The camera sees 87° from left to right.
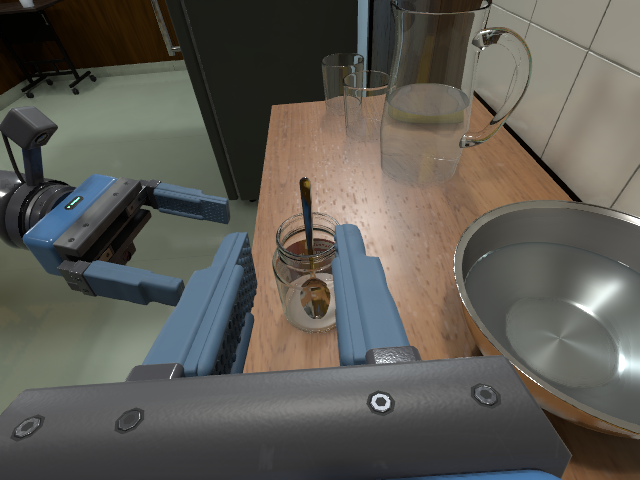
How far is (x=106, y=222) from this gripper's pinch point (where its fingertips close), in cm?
22.6

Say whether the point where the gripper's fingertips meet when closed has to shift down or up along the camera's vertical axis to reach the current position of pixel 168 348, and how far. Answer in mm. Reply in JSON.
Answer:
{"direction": "down", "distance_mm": 21}

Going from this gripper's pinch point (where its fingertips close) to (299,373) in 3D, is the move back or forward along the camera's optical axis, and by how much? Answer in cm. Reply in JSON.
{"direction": "back", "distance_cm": 8.8}

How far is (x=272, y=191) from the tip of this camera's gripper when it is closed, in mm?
362

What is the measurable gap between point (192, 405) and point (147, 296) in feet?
0.808

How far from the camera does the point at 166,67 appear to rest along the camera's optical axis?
11.336ft

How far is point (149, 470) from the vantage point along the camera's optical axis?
0.166 feet

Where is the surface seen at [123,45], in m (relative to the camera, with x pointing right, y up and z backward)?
(-1.921, 1.901, -3.312)

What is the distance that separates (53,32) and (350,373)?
4.099 m

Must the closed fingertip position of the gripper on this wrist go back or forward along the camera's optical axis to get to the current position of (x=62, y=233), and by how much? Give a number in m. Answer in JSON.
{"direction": "forward", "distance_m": 0.124}

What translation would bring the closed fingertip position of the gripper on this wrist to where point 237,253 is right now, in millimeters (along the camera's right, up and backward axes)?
(-20, 2, 23)

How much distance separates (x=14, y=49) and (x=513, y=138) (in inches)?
176.05

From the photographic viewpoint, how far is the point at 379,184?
0.496 meters

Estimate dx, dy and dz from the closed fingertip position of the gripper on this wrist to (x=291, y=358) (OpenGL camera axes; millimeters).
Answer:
(-15, -102, -160)

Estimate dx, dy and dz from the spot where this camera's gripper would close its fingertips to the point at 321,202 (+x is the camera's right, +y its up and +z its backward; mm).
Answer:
(14, 60, -322)

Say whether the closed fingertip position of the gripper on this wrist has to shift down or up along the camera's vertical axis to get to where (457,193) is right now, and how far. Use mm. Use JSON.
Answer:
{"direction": "up", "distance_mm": 71}

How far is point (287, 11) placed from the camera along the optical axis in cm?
119.4

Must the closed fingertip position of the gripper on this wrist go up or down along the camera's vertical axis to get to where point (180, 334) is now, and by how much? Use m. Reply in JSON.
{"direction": "down", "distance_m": 0.018}

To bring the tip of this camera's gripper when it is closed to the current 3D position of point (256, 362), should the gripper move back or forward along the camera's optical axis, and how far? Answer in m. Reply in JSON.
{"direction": "forward", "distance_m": 0.159}

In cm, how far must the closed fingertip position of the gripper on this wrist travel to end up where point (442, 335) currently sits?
22.5
